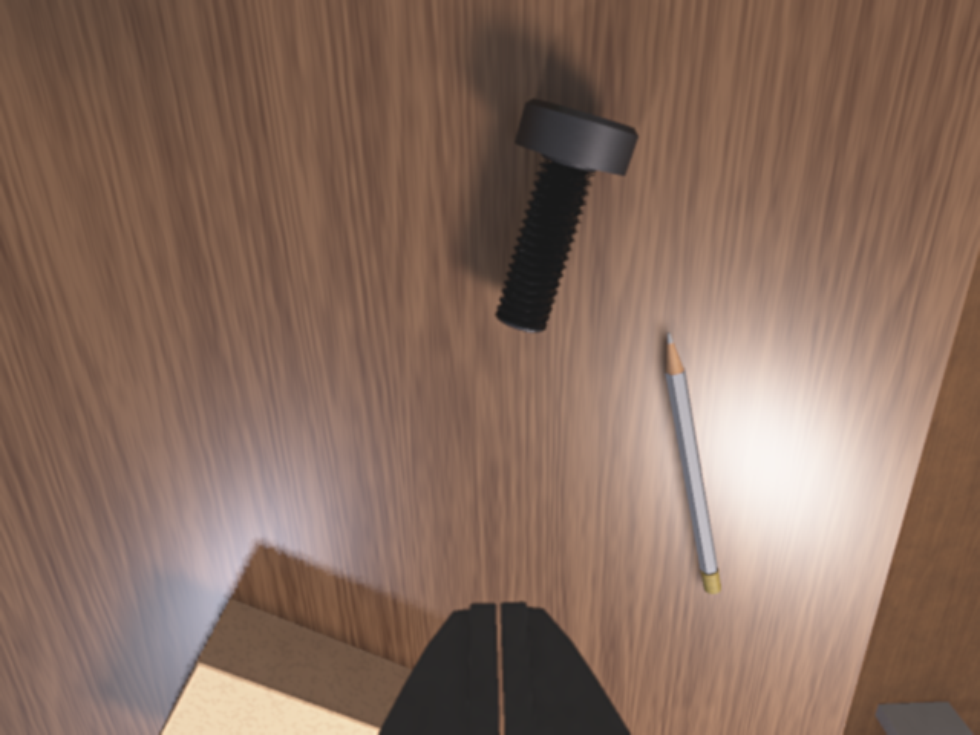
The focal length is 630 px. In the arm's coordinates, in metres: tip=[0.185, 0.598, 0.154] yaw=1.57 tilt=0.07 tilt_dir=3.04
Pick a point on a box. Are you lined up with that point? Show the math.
Box: at (282, 682)
Spot straight below the gripper: (488, 360)
Error right in the picture ≈ -0.095 m
Error up in the picture ≈ -0.136 m
Picture right, in the arm's axes = (cos(yaw), sin(yaw)) = (cos(1.57), sin(1.57)) = (0.001, 1.000)
Picture up, in the arm's axes = (-sin(yaw), cos(yaw)) = (-1.000, 0.001)
Move = error right · picture right + error up · picture up = -0.095 · (0.001, 1.000) + (-0.136) · (-1.000, 0.001) = (0.136, -0.095) m
New position = tip + move = (0.185, 0.598) + (0.136, -0.095) = (0.321, 0.503) m
Distance to move = √(0.136² + (-0.095)²) = 0.166 m
Lined up (within 0.02 m)? 0.166 ≥ 0.02, so no
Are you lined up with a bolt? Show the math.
Bolt: at (556, 202)
Spot straight below the gripper: (488, 360)
Error right in the picture ≈ 0.024 m
Error up in the picture ≈ 0.065 m
Picture right, in the arm's axes = (cos(yaw), sin(yaw)) = (cos(1.57), sin(1.57)) = (0.001, 1.000)
Picture up, in the arm's axes = (-sin(yaw), cos(yaw)) = (-1.000, 0.001)
Move = error right · picture right + error up · picture up = 0.024 · (0.001, 1.000) + 0.065 · (-1.000, 0.001) = (-0.065, 0.024) m
New position = tip + move = (0.185, 0.598) + (-0.065, 0.024) = (0.120, 0.622) m
Distance to move = √((-0.065)² + 0.024²) = 0.069 m
Lined up (within 0.02 m)? 0.069 ≥ 0.02, so no
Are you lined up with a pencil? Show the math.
Pencil: at (691, 469)
Spot straight below the gripper: (488, 360)
Error right in the picture ≈ 0.084 m
Error up in the picture ≈ -0.051 m
Picture right, in the arm's axes = (cos(yaw), sin(yaw)) = (cos(1.57), sin(1.57)) = (0.001, 1.000)
Picture up, in the arm's axes = (-sin(yaw), cos(yaw)) = (-1.000, 0.001)
Move = error right · picture right + error up · picture up = 0.084 · (0.001, 1.000) + (-0.051) · (-1.000, 0.001) = (0.051, 0.084) m
New position = tip + move = (0.185, 0.598) + (0.051, 0.084) = (0.236, 0.682) m
Distance to move = √(0.051² + 0.084²) = 0.098 m
Lined up (within 0.02 m)? 0.098 ≥ 0.02, so no
